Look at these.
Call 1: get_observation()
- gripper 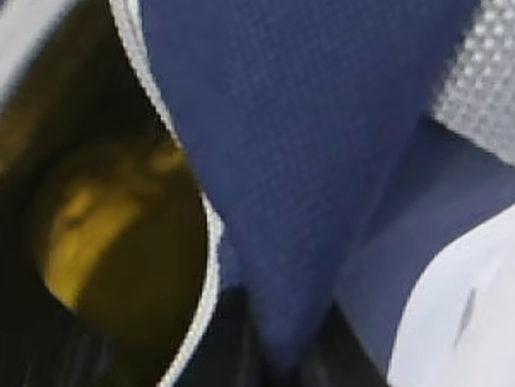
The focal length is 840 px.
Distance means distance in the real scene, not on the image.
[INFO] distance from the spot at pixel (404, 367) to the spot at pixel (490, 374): 3 cm
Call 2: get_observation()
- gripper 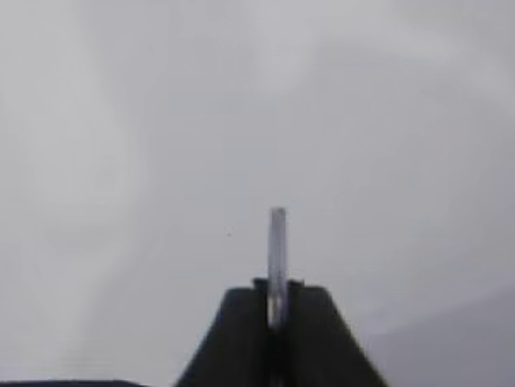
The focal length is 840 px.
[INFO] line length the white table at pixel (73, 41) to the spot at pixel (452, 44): 20 cm
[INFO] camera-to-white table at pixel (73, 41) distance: 45 cm
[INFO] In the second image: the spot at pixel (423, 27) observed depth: 38 cm
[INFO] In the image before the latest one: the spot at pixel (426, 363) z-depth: 33 cm
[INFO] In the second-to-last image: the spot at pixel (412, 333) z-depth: 33 cm
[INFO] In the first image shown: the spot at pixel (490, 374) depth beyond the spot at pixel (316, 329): 22 cm
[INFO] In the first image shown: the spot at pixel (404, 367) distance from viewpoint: 33 cm
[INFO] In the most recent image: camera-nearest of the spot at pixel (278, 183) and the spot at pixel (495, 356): The spot at pixel (495, 356)
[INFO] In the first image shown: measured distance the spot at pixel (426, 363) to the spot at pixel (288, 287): 24 cm
